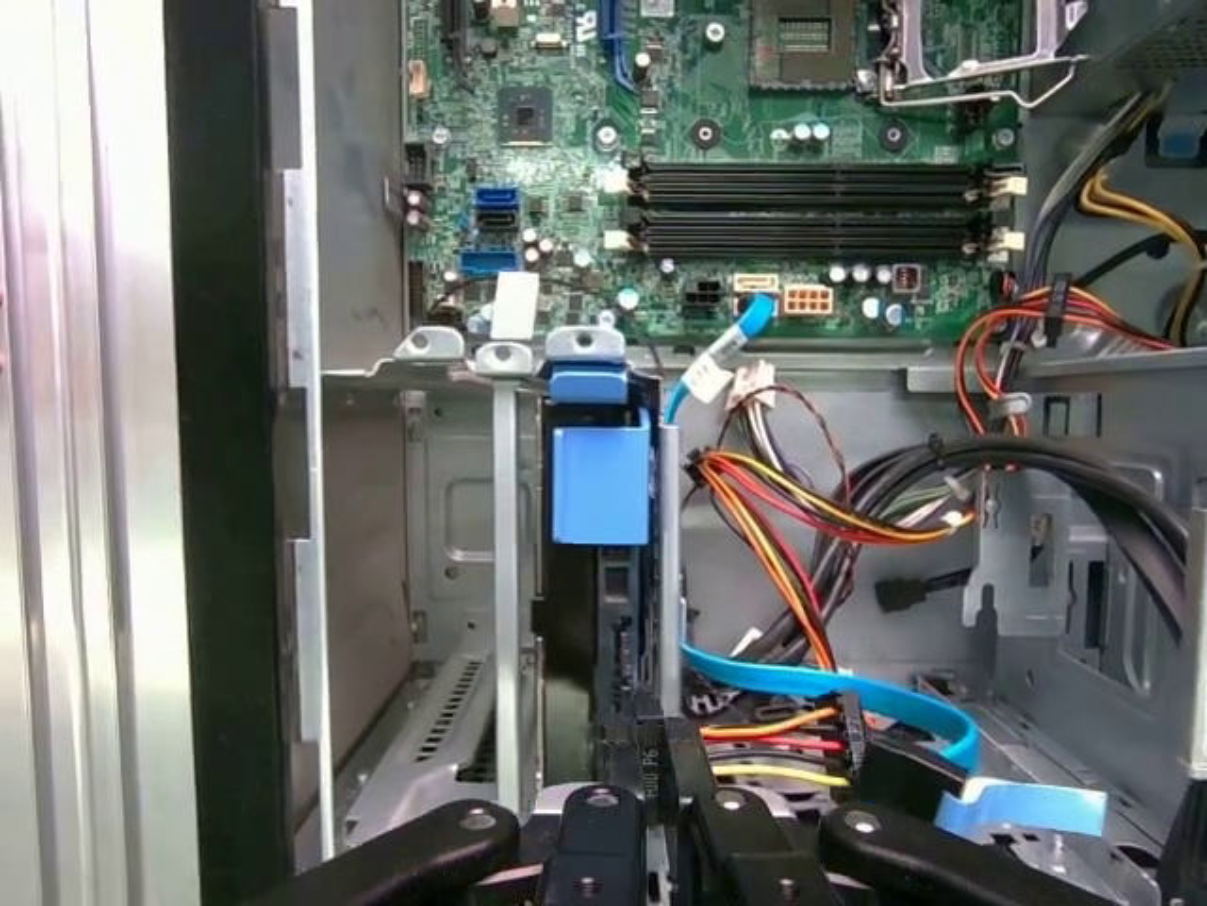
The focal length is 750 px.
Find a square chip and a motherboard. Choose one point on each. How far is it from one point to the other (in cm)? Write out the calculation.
Square chip: pixel (525, 108), depth: about 29.3 cm
Motherboard: pixel (681, 159), depth: about 29.5 cm
Offset across the image: about 6.5 cm
Depth offset = 29.5 - 29.3 = 0.2 cm
Straight-line distance = sqrt(offset across the image^2 + depth offset^2) = sqrt(6.5^2 + 0.2^2) = 6.5 cm
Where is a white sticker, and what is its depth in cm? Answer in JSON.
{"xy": [706, 378], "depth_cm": 25.3}
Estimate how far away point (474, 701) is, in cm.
26.3
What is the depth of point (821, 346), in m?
0.31
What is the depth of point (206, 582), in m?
0.15
